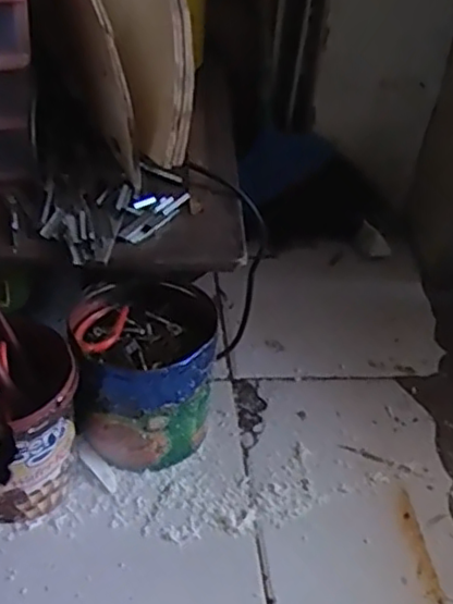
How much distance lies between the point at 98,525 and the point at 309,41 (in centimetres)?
65.4

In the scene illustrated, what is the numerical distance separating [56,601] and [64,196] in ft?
1.229

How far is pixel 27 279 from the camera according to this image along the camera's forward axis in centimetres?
67.3

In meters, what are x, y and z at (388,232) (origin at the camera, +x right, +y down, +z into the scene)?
(0.234, -0.101, 1.079)

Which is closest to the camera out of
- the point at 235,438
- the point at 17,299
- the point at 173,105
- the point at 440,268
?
the point at 173,105

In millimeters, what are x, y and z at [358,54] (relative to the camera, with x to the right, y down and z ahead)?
(169, -321, 965)

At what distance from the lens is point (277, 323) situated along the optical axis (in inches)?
36.09

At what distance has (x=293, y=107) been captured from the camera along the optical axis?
3.218ft

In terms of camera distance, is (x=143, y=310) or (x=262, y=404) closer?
(x=143, y=310)

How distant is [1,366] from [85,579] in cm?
21.5

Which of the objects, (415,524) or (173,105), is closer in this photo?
(173,105)

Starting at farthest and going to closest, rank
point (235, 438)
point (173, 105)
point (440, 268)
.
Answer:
point (440, 268) > point (235, 438) > point (173, 105)

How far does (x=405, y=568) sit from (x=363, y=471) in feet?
0.364

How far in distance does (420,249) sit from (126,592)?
652 millimetres

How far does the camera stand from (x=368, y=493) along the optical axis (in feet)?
2.415

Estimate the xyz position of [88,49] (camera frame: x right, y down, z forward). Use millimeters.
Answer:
(-125, -227, 637)

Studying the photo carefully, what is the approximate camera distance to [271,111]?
38.25 inches

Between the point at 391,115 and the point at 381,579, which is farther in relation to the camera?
the point at 391,115

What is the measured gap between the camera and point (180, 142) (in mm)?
626

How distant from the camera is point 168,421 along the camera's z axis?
684mm

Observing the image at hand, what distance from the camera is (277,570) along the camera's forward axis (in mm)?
660

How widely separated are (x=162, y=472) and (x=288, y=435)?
149mm

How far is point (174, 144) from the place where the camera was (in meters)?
0.622
